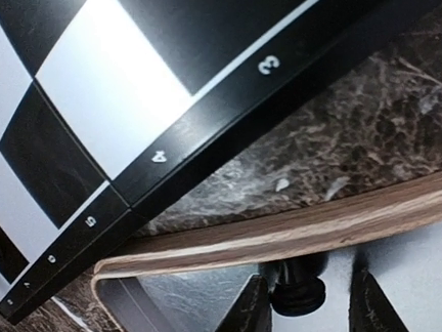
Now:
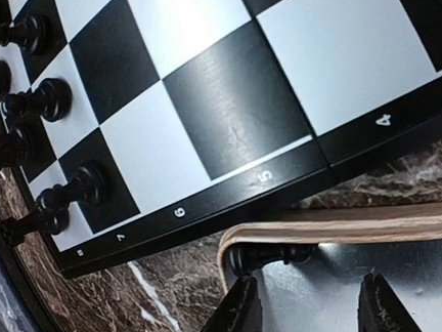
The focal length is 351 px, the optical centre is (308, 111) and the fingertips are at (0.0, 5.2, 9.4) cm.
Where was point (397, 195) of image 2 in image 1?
[228, 213]
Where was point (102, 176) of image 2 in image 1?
out of view
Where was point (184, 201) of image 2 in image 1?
[50, 249]
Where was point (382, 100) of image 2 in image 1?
[150, 137]
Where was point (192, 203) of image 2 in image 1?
[56, 250]
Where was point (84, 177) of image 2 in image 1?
out of view
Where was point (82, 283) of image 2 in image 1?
[33, 323]
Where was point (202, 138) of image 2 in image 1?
[39, 194]
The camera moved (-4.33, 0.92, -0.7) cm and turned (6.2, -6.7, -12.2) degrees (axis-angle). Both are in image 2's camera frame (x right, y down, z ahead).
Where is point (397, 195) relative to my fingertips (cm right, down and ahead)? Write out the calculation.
Same point in image 1: (228, 213)
Lens distortion: small
Corrected for the turn = (228, 213) rotated by (-6.2, 6.7, 12.2) degrees = (244, 237)
Disparity in x = 244 - 397 = -153 px
Pixels from centre = 244 - 308 = -64 px
Depth = (focal length × move right - pixels from centre × move ahead) / disparity = (351 × (-4.33) - (-64) × (-0.7)) / (-153) = (-1519.83 - 44.8) / (-153) = -1564.63 / (-153) = 10.2 cm
Right of the camera = (x - centre x) × depth / focal length = (397 - 308) × 10.2 / 351 = 2.6 cm
Down from the camera = (y - centre y) × depth / focal length = (195 - 111) × 10.2 / 351 = 2.4 cm
Offset = (right, down, depth) - fingertips = (2.6, 2.4, 10.2) - (0.0, 5.2, 9.4) = (2.6, -2.8, 0.8) cm
Between the fingers? no
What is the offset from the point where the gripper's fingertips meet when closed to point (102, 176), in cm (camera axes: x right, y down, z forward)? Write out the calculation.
Same point in image 1: out of view, so can't triangulate
Depth by eye ≈ 10.3 cm
Right of the camera ≈ -6.9 cm
Down from the camera ≈ 2.2 cm
Offset = (right, down, depth) - fingertips = (-6.9, 2.2, 10.3) - (0.0, 5.2, 9.4) = (-6.9, -3.0, 0.9) cm
Between the fingers? no
